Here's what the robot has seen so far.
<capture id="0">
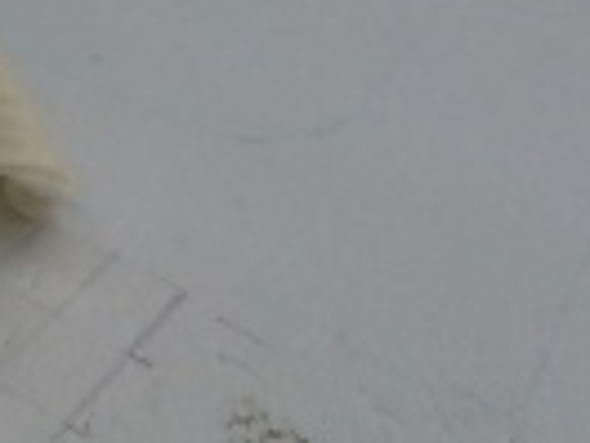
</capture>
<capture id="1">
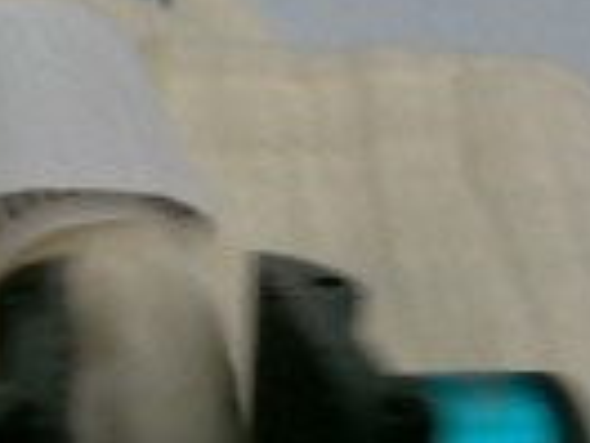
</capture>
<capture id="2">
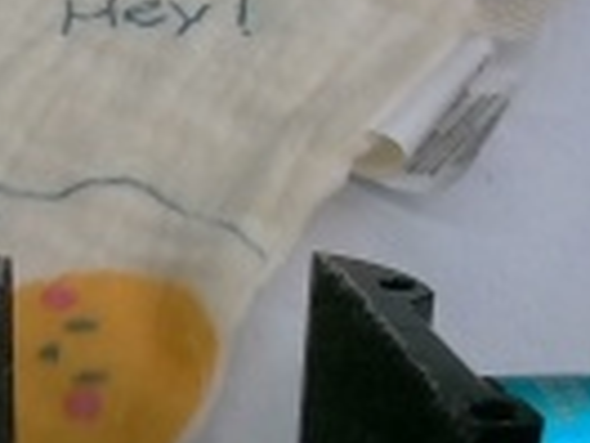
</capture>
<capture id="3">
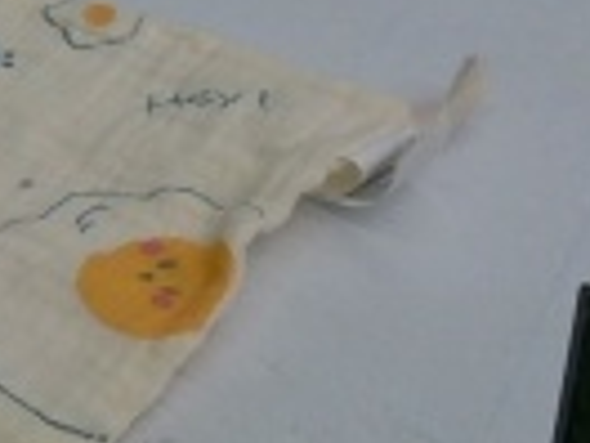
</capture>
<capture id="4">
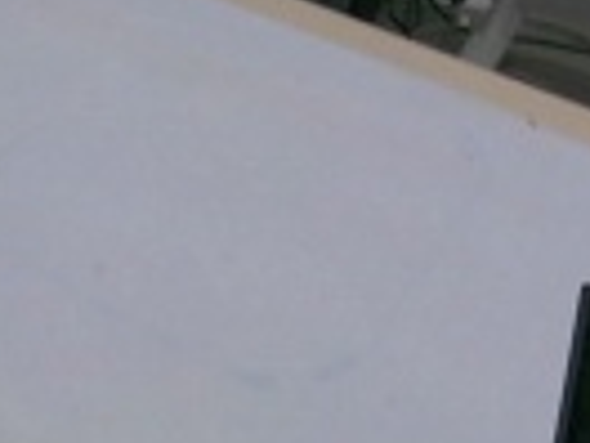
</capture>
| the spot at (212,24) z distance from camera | 42.5 cm |
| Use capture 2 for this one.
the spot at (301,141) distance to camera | 16.1 cm |
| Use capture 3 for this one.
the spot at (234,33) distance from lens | 29.7 cm |
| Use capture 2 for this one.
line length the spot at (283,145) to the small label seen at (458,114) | 3.0 cm |
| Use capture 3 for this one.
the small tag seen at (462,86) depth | 28.9 cm |
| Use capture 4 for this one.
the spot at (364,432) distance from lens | 25.6 cm |
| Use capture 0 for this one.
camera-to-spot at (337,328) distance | 22.7 cm |
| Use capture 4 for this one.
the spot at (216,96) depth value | 37.7 cm |
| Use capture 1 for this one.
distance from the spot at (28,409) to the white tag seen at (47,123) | 7.6 cm |
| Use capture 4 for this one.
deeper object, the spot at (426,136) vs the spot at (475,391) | The spot at (426,136) |
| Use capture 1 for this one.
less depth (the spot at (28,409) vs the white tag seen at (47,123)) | The spot at (28,409) |
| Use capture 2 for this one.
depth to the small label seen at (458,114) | 17.0 cm |
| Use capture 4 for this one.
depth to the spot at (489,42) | 191.3 cm |
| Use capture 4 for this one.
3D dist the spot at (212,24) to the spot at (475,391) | 21.3 cm |
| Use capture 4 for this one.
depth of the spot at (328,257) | 31.2 cm |
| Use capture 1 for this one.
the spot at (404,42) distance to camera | 21.0 cm |
